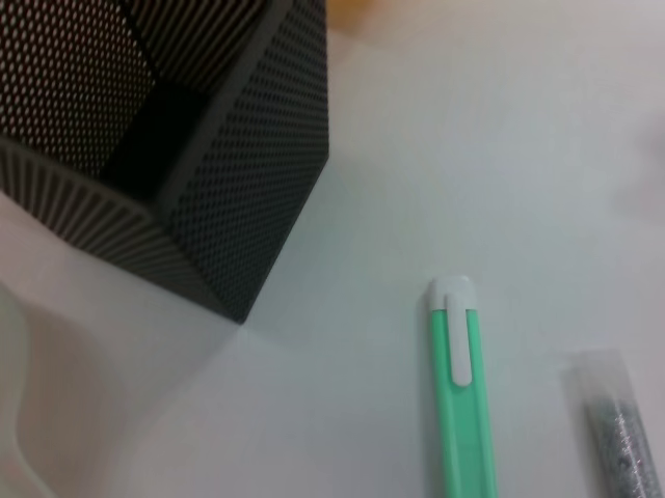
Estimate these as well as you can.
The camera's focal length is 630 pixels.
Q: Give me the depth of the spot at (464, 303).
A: About 213 millimetres.
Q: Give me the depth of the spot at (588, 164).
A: About 227 millimetres.
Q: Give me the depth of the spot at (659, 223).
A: About 220 millimetres.
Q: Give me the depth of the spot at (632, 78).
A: About 237 millimetres.
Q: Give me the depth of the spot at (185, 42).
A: About 201 millimetres.
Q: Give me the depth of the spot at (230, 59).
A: About 199 millimetres.
